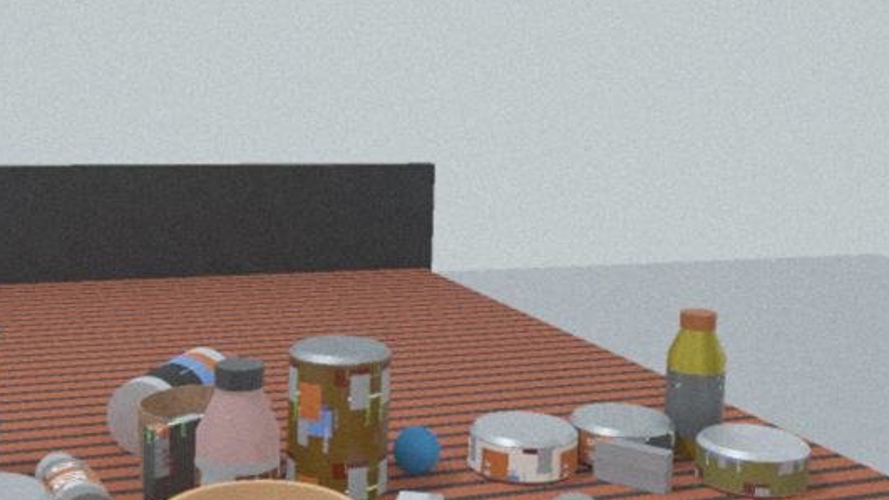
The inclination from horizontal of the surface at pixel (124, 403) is 90 deg.
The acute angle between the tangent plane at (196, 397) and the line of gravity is 3 deg.
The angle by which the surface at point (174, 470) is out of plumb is 0 deg.
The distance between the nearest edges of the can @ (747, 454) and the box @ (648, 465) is 3.0 centimetres.
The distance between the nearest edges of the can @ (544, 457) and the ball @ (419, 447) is 2.5 centimetres.
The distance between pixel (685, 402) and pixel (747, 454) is 9.8 centimetres.
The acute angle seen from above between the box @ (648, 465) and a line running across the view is 33 deg.
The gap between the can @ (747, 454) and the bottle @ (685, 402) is 1.7 centimetres.
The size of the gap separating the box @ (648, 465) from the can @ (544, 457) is 1.4 centimetres.
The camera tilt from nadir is 81 deg.
